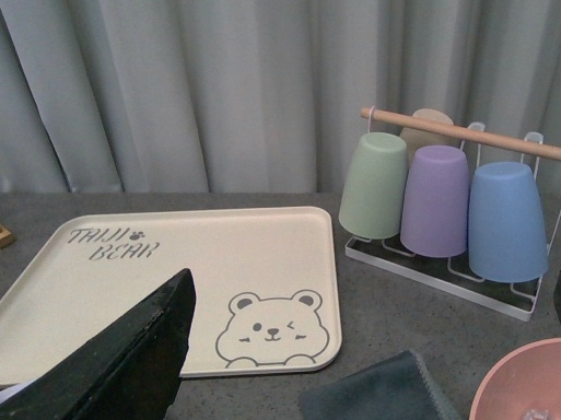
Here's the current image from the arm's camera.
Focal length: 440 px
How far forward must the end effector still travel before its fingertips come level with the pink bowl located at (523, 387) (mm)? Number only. 132
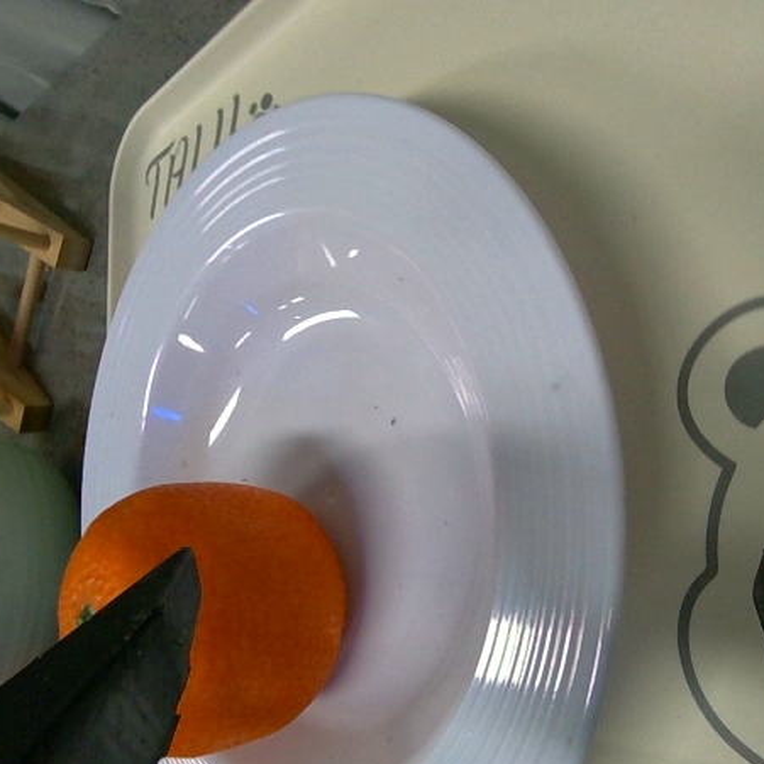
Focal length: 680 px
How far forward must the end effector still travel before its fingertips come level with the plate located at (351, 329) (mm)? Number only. 109
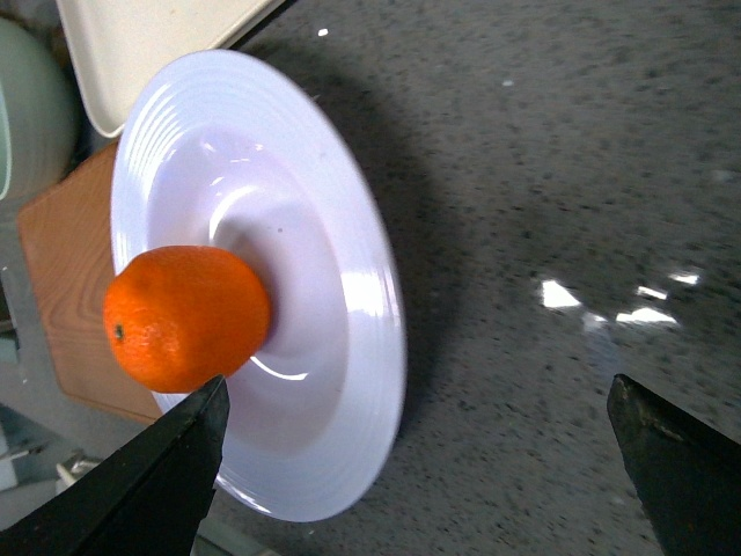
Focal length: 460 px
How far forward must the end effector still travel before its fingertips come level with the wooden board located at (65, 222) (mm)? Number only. 284
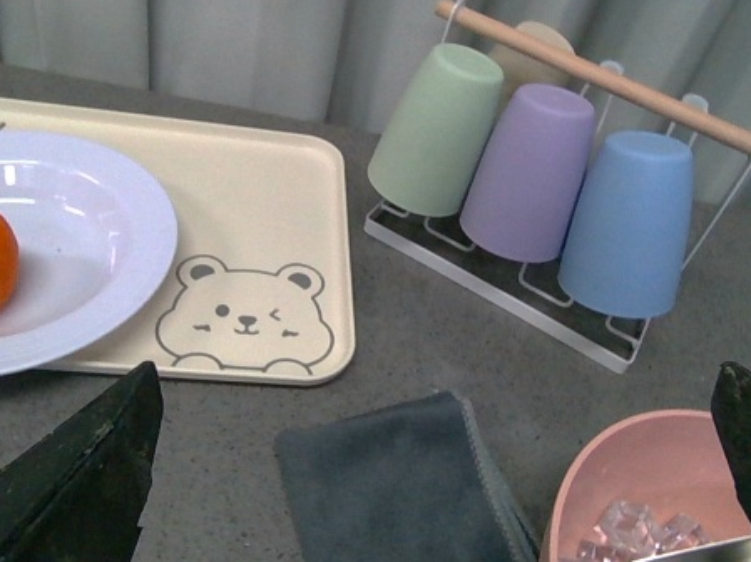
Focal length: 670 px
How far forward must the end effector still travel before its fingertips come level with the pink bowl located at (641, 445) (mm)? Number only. 160
